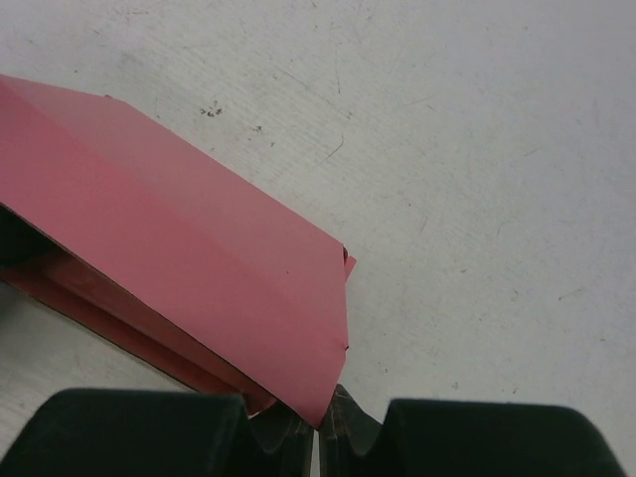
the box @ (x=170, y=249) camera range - 10.6 centimetres
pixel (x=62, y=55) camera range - 19.2 centimetres
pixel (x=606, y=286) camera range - 25.2 centimetres
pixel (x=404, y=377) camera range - 19.7 centimetres
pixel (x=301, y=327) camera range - 11.3 centimetres
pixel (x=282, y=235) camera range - 16.2 centimetres
